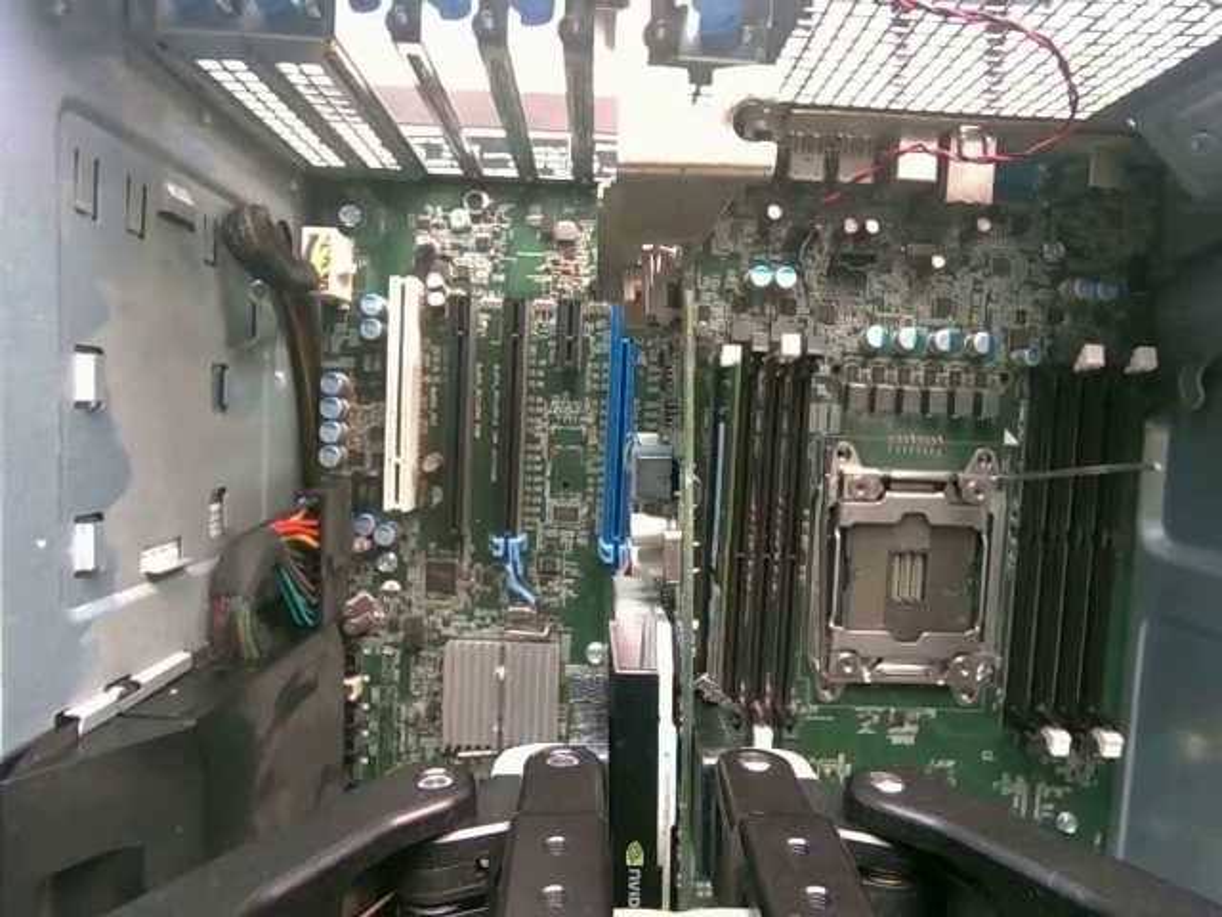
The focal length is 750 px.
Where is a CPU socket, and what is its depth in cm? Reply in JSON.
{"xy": [905, 564], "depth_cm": 29.4}
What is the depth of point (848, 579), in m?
0.293
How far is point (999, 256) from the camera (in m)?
0.289
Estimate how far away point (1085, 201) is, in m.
0.287
